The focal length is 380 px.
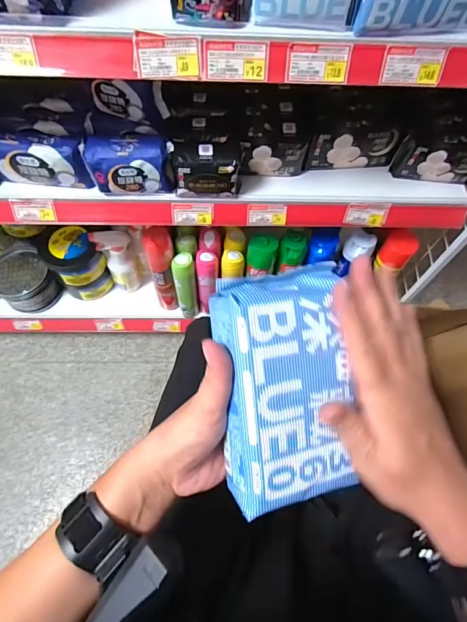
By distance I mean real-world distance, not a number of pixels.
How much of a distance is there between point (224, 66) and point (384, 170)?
41.7 centimetres

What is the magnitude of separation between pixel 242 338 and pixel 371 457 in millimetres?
115

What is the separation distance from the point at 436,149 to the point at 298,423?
0.578m

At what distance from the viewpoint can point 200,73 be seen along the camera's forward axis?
443mm

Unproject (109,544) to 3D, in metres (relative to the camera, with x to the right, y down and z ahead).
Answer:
(-0.085, 0.160, 0.262)

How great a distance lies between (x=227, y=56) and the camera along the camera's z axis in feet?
1.427

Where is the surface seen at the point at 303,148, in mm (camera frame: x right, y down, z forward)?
(117, -272, 638)

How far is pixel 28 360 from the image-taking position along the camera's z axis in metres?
1.050

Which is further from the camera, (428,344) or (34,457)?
(428,344)

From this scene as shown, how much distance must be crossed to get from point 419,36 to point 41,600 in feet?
2.071

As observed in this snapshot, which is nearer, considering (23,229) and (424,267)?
(424,267)

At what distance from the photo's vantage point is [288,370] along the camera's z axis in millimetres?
252

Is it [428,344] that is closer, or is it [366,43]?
[366,43]

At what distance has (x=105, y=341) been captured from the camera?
3.545 ft

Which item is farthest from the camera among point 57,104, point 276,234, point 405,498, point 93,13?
point 276,234

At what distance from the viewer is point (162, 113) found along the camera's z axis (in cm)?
61.2

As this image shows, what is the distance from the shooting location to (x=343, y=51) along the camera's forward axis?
0.434 meters

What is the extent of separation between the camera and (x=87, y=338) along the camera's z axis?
108.9 centimetres

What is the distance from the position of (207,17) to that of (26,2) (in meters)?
0.187

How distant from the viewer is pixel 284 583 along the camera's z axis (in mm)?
368

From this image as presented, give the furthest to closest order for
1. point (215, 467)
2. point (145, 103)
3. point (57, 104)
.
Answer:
point (57, 104) → point (145, 103) → point (215, 467)

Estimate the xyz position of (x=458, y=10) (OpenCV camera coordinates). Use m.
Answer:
(0.245, -0.327, 0.415)

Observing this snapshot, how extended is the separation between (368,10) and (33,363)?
3.449 feet
